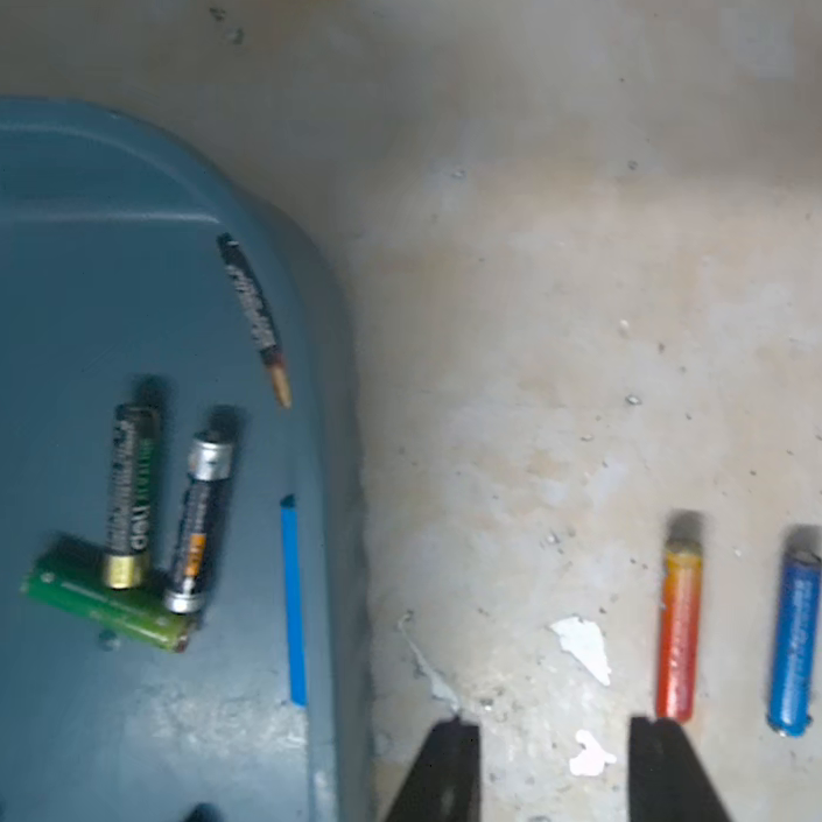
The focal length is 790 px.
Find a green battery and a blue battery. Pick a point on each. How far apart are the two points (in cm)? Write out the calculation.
Green battery: pixel (56, 584), depth ≈ 19.9 cm
Blue battery: pixel (802, 570), depth ≈ 19.5 cm
Gap across the image ≈ 18.8 cm
Depth gap = 19.9 - 19.5 = 0.4 cm
Distance = sqrt(gap across the image^2 + depth gap^2) = sqrt(18.8^2 + 0.4^2) = 18.8 cm
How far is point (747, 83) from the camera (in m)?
0.196
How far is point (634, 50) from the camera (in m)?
0.196
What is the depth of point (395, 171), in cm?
20.0
